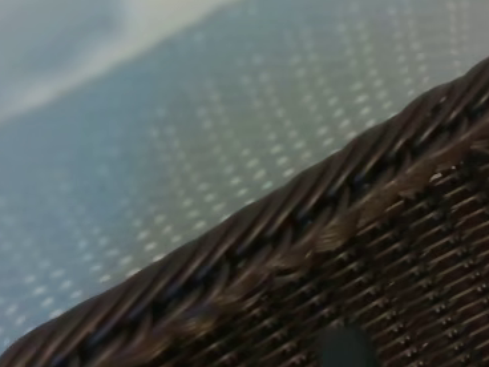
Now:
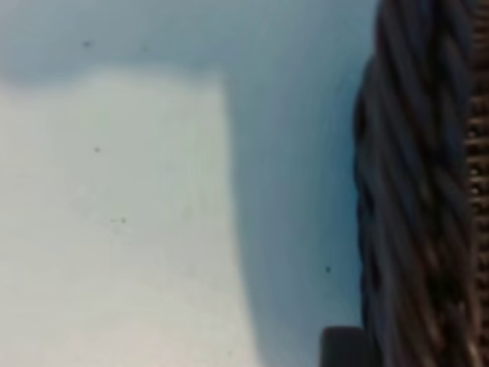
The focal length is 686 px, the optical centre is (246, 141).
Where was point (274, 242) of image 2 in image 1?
out of view
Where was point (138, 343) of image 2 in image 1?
out of view
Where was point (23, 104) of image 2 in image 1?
out of view
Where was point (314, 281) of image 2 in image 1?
out of view
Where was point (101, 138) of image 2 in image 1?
out of view
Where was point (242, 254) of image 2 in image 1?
out of view
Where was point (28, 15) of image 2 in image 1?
out of view
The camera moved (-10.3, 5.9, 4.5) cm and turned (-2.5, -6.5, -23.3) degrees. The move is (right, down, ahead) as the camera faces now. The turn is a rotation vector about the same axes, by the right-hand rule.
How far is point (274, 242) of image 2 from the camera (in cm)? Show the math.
Match in image 1: out of view, so can't triangulate
Depth by eye ~ 24.5 cm
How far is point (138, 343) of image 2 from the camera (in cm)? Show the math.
Match in image 1: out of view, so can't triangulate
Depth by eye ~ 23.2 cm
